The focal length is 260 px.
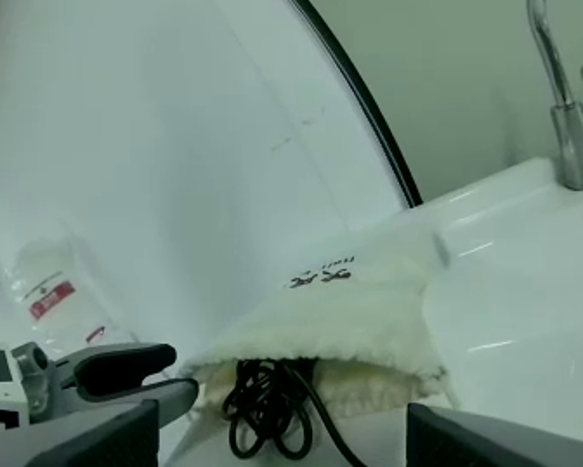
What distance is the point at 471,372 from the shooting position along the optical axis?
16.6 centimetres

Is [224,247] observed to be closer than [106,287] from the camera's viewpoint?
Yes

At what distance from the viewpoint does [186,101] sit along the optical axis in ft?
1.55

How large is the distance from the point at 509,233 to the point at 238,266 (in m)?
0.49

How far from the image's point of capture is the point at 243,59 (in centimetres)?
40.7

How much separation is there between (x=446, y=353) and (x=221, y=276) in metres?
0.51

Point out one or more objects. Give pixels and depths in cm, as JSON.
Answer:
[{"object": "coil", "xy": [269, 403], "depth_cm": 18.4}]

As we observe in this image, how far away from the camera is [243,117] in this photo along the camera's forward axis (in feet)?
1.46

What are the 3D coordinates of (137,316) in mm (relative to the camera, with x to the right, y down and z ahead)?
(-562, 292, 835)

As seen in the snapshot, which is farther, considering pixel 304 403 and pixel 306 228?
pixel 306 228

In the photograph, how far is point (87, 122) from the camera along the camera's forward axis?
1.920ft

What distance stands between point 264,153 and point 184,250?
322 millimetres

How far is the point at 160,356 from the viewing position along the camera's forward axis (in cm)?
21.9

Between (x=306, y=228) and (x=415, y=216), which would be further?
(x=306, y=228)

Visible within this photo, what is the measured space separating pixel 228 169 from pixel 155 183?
211mm

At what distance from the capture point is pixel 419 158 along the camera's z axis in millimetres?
506

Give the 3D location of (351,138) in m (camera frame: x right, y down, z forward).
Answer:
(0.091, -0.146, 0.395)

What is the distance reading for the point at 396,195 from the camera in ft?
1.33
